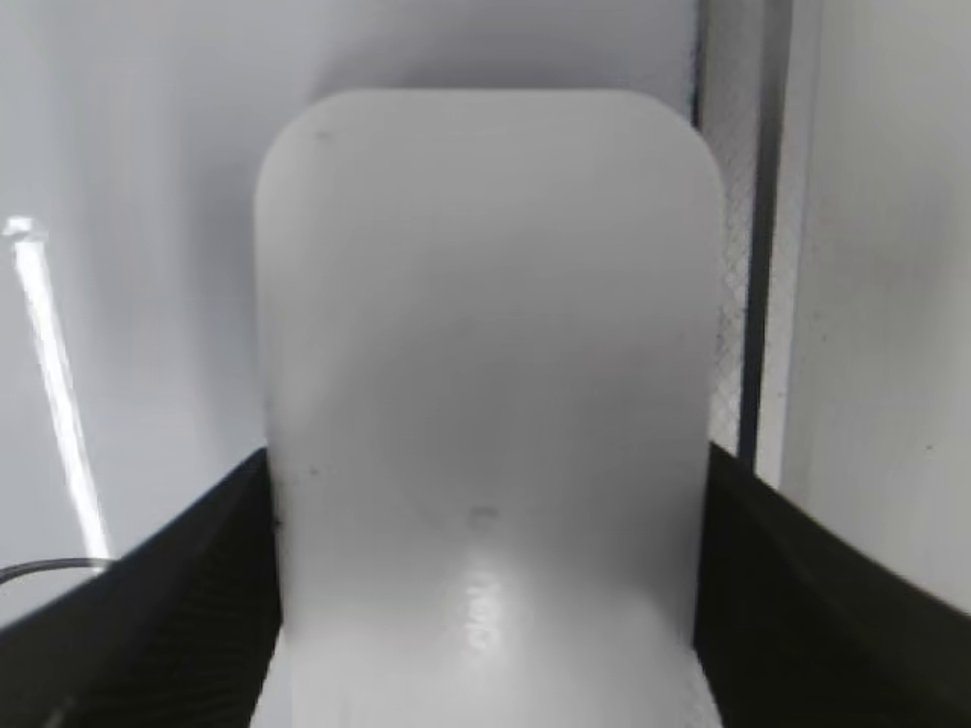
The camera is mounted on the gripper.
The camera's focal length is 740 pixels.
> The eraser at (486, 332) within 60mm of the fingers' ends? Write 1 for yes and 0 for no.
1
